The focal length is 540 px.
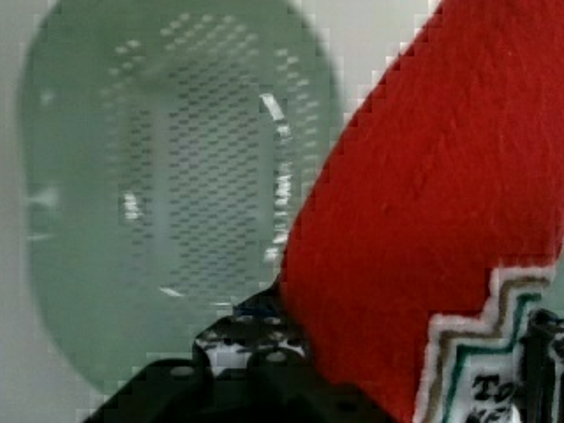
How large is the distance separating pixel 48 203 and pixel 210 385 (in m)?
0.273

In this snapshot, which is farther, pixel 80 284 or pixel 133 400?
pixel 80 284

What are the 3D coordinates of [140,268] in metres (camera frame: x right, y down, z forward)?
(-0.089, 0.036, 0.341)

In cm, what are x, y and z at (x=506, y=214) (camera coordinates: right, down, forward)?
(4.5, 0.1, 10.9)

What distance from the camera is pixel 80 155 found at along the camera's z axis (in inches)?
13.38

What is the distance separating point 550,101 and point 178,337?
0.914 ft

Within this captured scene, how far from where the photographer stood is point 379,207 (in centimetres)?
11.4

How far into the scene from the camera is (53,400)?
324 millimetres

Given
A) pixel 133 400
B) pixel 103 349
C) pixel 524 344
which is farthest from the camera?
pixel 103 349

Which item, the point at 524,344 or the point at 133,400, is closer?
the point at 133,400

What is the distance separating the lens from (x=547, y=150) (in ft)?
0.352

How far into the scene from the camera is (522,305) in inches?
4.52

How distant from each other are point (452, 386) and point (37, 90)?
0.306 metres

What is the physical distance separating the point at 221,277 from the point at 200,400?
0.247 m

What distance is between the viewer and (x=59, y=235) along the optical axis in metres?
0.339

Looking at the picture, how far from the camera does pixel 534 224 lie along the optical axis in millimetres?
110

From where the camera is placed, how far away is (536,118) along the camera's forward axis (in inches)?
4.18

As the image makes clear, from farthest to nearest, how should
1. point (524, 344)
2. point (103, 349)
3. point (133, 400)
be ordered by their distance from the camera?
point (103, 349) > point (524, 344) > point (133, 400)

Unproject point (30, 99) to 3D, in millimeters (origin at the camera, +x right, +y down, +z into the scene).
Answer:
(-155, -69, 335)

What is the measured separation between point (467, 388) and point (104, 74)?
28.8 cm

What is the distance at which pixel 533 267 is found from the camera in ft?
0.367
